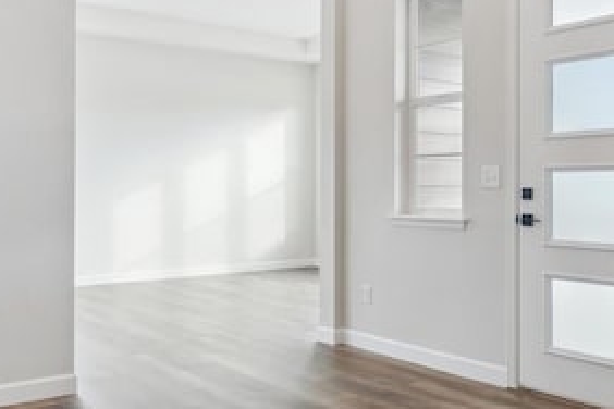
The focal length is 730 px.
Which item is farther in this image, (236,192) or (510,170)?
(236,192)

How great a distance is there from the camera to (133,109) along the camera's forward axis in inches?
333

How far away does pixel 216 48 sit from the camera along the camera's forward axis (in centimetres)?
895

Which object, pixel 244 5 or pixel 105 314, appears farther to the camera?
pixel 244 5

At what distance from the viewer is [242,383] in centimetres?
402

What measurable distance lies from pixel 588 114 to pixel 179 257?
6.14 m

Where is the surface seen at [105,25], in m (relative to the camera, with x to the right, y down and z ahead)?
(-2.17, -1.95, 8.06)

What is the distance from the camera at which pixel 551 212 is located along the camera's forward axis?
12.0 ft

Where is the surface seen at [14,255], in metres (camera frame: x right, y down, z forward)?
(-1.46, 0.26, 3.78)

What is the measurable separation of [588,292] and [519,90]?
1.11 metres

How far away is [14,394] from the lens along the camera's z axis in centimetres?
377

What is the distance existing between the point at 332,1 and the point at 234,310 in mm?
2896

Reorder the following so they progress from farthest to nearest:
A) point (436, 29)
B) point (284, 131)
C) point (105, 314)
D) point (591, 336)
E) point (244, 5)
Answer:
point (284, 131) > point (244, 5) > point (105, 314) > point (436, 29) > point (591, 336)

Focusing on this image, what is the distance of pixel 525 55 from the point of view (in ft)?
12.3

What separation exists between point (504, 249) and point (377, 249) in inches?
40.3

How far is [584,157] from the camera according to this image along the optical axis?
138 inches

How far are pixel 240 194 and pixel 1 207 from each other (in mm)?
5604

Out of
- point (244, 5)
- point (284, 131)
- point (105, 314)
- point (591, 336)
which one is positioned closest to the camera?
point (591, 336)

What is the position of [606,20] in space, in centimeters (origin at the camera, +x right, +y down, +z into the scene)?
(143, -88, 337)

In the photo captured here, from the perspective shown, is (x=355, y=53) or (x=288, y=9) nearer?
(x=355, y=53)

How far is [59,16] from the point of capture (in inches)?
153

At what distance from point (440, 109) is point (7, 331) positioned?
2.71m

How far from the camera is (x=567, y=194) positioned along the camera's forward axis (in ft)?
11.8
